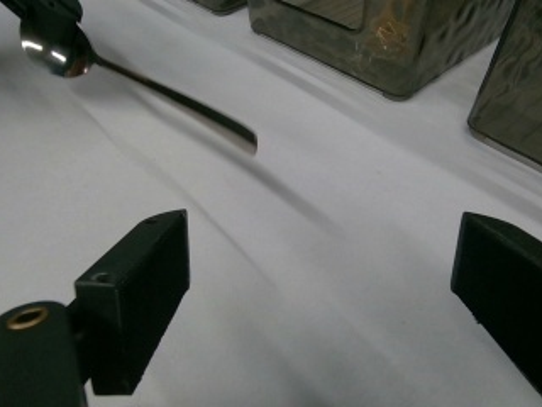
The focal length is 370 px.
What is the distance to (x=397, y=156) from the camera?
0.623 ft

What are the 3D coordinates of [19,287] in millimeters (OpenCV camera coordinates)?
(-107, 36, 160)

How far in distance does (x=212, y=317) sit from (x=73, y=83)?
0.215m

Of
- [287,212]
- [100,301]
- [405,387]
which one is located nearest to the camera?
[100,301]

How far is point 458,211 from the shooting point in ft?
0.540

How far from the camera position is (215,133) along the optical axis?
0.706ft

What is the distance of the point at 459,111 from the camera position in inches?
8.25

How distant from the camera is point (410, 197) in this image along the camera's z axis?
0.172m

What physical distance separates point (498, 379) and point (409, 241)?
59 mm

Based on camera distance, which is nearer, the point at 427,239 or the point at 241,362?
the point at 241,362

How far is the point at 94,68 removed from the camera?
10.96 inches

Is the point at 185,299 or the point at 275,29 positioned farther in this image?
the point at 275,29

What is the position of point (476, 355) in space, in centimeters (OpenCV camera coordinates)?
(7.1, 5.3, 12.4)

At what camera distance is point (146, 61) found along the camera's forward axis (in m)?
0.278

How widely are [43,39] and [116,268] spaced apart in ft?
0.656

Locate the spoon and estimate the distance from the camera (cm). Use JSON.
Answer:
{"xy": [154, 90], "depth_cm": 25.0}

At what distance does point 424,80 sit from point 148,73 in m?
0.188

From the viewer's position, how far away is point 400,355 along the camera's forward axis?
12.7cm
